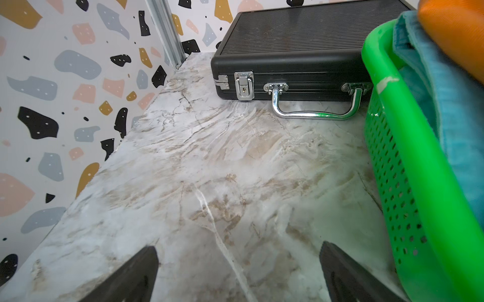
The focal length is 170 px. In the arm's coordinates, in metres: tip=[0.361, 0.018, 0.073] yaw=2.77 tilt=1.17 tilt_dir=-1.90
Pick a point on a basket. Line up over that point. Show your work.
Basket: pixel (436, 234)
Going straight down, the gripper lands at: (248, 269)
Offset right in the picture ~ 0.085 m
Offset up in the picture ~ -0.002 m
Picture right, in the arm's axes = (cos(yaw), sin(yaw)) = (cos(2.77), sin(2.77)) = (-0.932, 0.363)
Picture up, in the arm's axes = (-sin(yaw), cos(yaw)) = (-0.363, -0.932)
Move = offset right * picture right + offset up * picture up = 0.085 * (-0.932, 0.363) + (-0.002) * (-0.363, -0.932) = (-0.078, 0.033) m
Goal = tip + move = (0.361, 0.018) + (-0.078, 0.033) = (0.283, 0.051) m
Distance to move = sqrt((-0.078)**2 + 0.033**2) = 0.085 m
Lined up before moving (within 0.02 m)? 0.085 >= 0.02, so no
